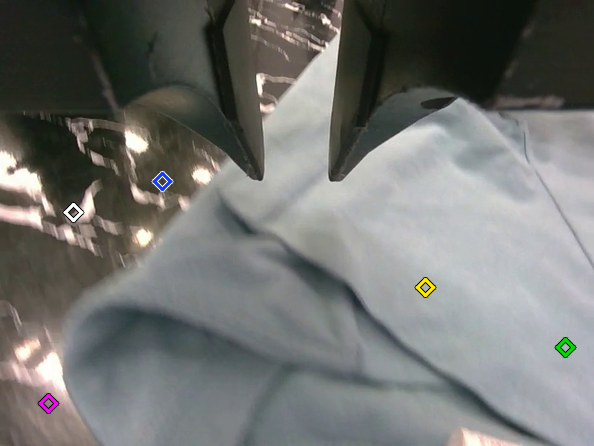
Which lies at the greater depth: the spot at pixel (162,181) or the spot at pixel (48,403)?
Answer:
spot at pixel (162,181)
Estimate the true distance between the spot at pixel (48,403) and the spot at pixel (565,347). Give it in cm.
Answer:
20.3
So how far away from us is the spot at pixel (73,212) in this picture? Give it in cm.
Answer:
16.0
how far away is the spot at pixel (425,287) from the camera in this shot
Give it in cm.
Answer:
16.6
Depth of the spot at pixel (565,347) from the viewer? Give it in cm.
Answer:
16.0
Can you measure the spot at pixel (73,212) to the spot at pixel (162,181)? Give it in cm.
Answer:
4.2
